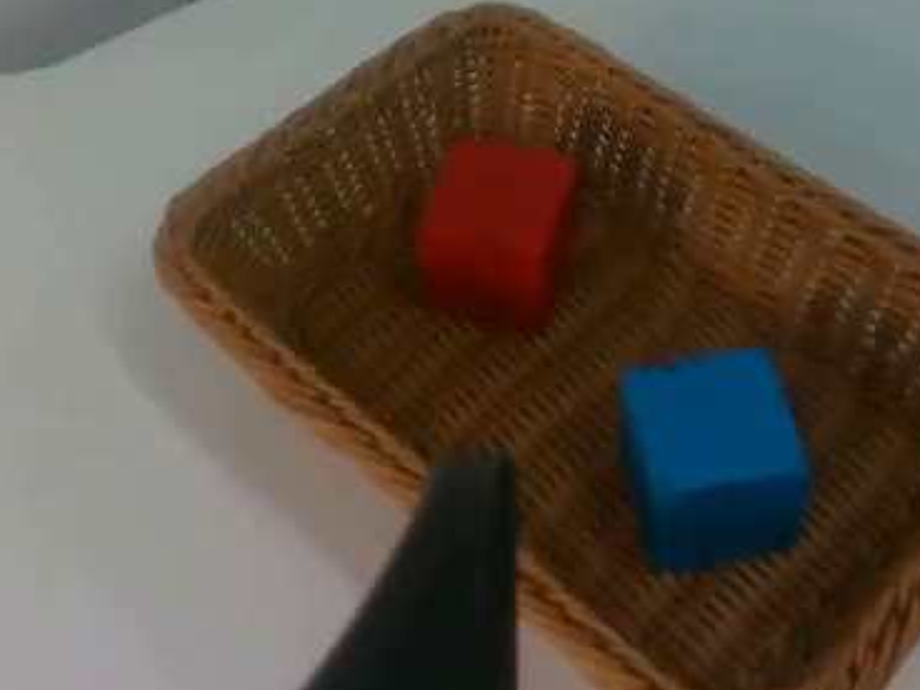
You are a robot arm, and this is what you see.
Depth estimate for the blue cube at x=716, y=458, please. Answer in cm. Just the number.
49
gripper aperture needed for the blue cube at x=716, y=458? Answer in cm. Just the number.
5
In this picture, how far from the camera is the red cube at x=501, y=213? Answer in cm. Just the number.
56
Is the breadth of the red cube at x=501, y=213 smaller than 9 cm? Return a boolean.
True
